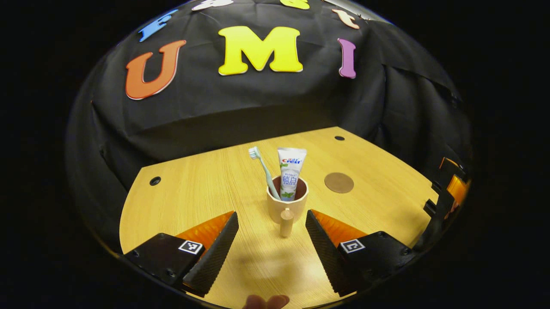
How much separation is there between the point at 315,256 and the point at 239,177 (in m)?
0.296

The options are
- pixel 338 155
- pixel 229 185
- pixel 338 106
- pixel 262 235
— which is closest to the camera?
pixel 262 235

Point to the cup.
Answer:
[286,199]

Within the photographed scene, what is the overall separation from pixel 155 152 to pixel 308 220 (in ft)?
2.068

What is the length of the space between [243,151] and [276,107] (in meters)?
0.246

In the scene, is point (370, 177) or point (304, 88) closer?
point (370, 177)

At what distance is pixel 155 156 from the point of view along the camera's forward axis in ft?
1.429

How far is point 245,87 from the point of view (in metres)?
0.458

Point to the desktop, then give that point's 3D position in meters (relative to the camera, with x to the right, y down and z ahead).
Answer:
[206,193], at (-0.174, 0.101, 0.316)

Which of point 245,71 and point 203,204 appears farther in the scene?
point 245,71

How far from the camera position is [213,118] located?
1.533 ft

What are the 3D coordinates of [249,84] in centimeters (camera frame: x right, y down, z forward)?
(-9.5, -32.8, 45.7)

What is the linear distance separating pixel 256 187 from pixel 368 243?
0.305 metres

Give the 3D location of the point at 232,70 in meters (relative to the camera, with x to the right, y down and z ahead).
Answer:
(-0.158, -0.384, 0.406)

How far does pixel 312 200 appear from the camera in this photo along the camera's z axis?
0.297 m

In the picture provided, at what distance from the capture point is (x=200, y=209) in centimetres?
26.7

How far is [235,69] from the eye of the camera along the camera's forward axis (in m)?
0.408

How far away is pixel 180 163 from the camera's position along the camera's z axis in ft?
1.453

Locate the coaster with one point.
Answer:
[339, 182]

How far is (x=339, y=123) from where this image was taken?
0.716 meters
